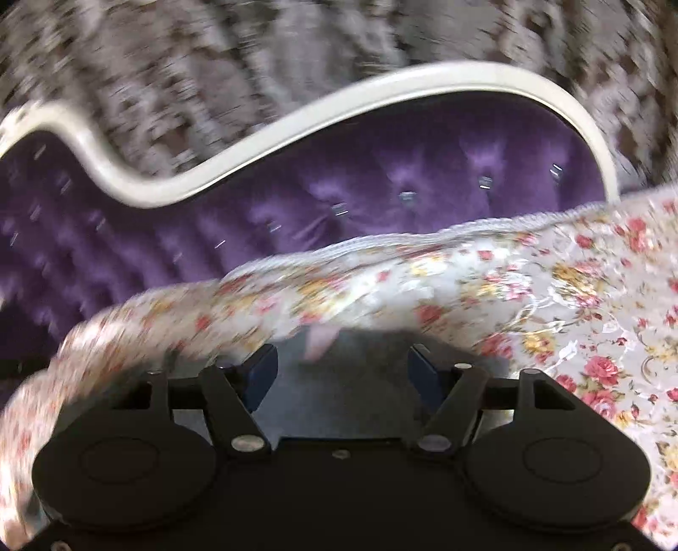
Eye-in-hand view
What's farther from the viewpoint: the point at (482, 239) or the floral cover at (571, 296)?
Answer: point at (482, 239)
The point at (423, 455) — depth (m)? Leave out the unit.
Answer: 0.054
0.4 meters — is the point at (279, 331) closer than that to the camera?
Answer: Yes
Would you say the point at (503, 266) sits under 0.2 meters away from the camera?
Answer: No
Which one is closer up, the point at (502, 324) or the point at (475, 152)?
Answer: point at (502, 324)
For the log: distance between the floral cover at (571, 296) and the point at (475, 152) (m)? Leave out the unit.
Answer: 0.198
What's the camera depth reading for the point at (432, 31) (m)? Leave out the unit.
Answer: 0.295
